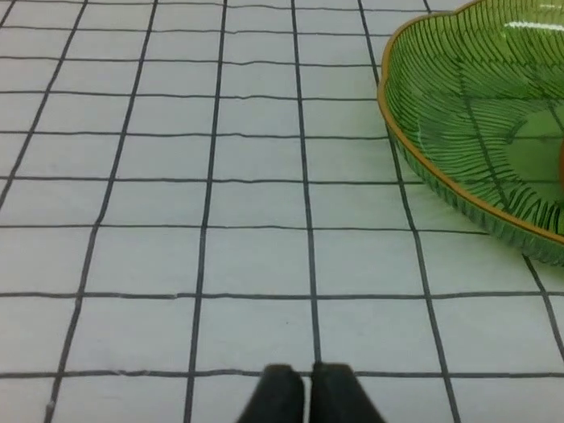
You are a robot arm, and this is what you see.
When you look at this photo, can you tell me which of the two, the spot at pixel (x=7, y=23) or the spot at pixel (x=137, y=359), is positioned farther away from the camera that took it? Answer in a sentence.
Seen from the camera, of the spot at pixel (x=7, y=23) and the spot at pixel (x=137, y=359) the further one is the spot at pixel (x=7, y=23).
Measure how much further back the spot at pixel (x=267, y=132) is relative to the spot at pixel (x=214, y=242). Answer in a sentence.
Taking the spot at pixel (x=214, y=242) as the reference, the spot at pixel (x=267, y=132) is farther away by 69 mm.
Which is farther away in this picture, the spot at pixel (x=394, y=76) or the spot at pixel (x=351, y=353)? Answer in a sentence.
Between the spot at pixel (x=351, y=353) and the spot at pixel (x=394, y=76), the one that lies farther from the camera is the spot at pixel (x=394, y=76).
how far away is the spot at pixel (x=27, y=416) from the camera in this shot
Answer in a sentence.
Relative to the camera, the spot at pixel (x=27, y=416) sits at a depth of 244 mm.
